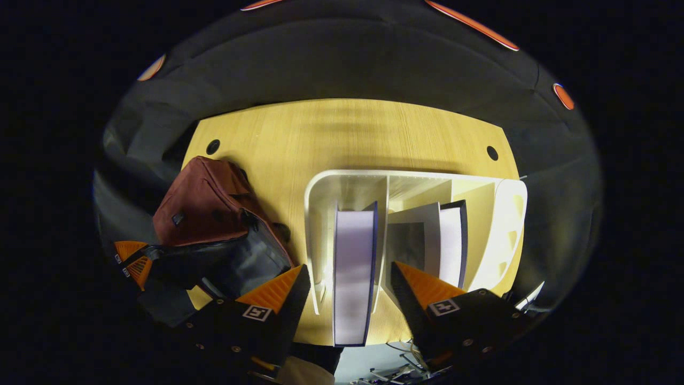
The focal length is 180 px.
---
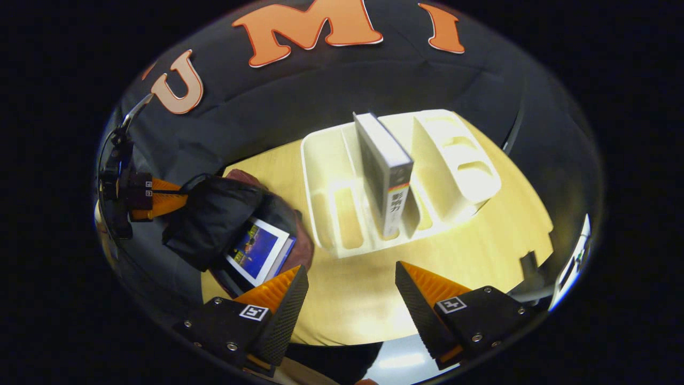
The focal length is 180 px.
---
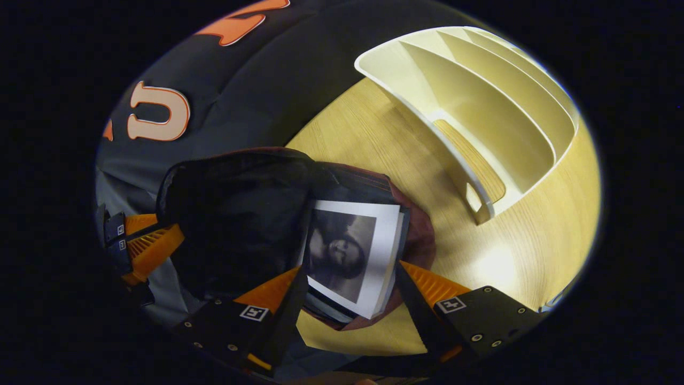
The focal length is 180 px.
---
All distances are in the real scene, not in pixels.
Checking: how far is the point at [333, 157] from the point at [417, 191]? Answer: around 21.3cm
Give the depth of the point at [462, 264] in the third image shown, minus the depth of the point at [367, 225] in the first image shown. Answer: 6.8cm
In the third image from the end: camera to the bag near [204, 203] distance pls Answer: around 25.6cm
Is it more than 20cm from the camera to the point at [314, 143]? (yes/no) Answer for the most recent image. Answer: yes
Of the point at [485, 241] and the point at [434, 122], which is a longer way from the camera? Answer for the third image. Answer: the point at [434, 122]
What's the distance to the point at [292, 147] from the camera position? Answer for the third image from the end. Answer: around 36.8cm
